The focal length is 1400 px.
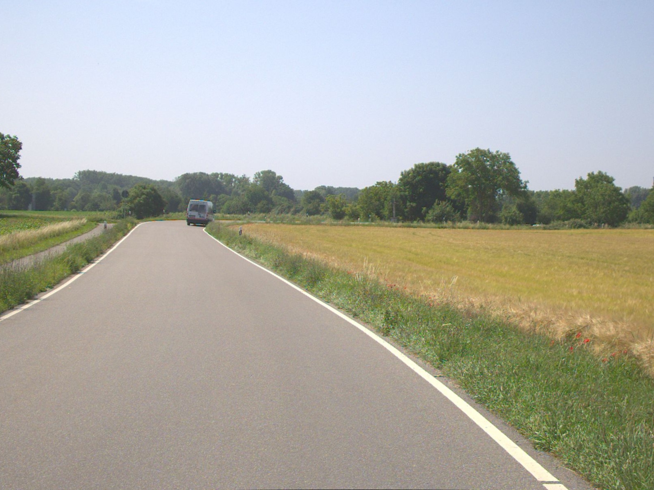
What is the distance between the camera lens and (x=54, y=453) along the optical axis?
9.70 meters

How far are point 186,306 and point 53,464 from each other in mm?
16743

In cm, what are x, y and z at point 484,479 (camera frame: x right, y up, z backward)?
(99, -147, -878)

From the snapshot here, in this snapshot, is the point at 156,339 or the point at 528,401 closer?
the point at 528,401

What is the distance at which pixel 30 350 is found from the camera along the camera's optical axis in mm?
17571

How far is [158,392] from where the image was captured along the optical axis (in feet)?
43.1

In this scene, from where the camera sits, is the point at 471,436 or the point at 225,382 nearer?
the point at 471,436

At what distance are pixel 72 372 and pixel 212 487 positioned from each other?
710 centimetres

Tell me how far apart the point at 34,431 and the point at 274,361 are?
5.63 metres

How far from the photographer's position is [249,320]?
22.9 meters

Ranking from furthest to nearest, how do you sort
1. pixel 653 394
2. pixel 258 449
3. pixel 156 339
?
pixel 156 339, pixel 653 394, pixel 258 449

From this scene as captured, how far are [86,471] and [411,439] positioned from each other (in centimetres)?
249

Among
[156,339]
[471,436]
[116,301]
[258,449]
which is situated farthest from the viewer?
[116,301]

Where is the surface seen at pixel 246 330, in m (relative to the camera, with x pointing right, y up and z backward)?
(-1.20, -1.26, -20.90)

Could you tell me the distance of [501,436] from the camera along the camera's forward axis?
34.3 feet

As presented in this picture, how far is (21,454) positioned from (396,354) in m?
8.20

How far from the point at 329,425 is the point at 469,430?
1.11m

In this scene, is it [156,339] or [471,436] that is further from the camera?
[156,339]

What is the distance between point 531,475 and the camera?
8738 mm

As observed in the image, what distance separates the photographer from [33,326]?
2130 cm

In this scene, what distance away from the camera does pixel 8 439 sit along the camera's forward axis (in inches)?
410

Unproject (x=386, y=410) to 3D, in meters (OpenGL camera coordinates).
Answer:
(0.51, -1.40, -11.94)

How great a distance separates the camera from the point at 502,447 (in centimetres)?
991
